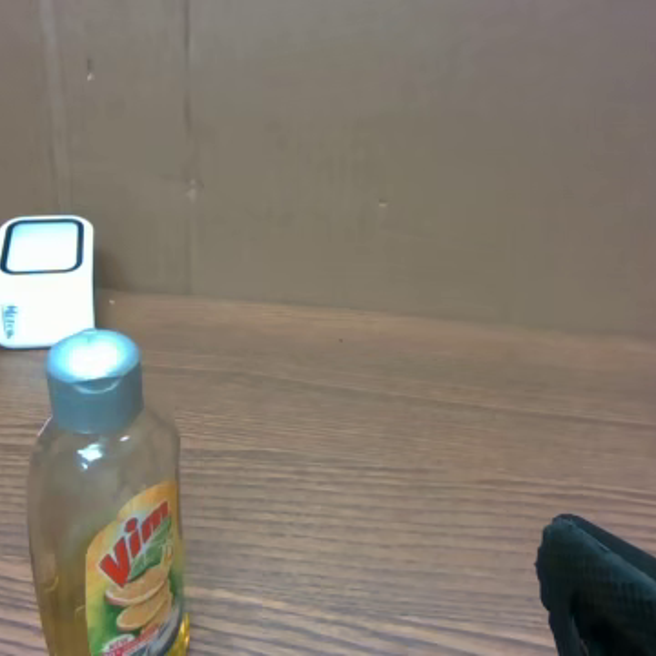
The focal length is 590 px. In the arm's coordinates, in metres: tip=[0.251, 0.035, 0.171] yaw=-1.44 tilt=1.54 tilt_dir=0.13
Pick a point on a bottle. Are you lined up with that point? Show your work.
Bottle: at (102, 476)
Going straight down, the gripper lands: below the image
Offset right in the image ≈ -0.050 m
Offset up in the image ≈ 0.084 m
Image right, in the arm's axes = (cos(yaw), sin(yaw)) = (cos(-1.44), sin(-1.44)) = (0.130, -0.991)
Image up, in the arm's axes = (-sin(yaw), cos(yaw)) = (0.991, 0.130)
Move = offset right · image right + offset up · image up = -0.050 · (0.130, -0.991) + 0.084 · (0.991, 0.130) = (0.077, 0.060) m
Target = tip + move = (0.251, 0.035) + (0.077, 0.060) = (0.328, 0.095) m
Distance to move = √(0.077² + 0.060²) = 0.098 m
Lined up (within 0.02 m)? 0.098 ≥ 0.02, so no
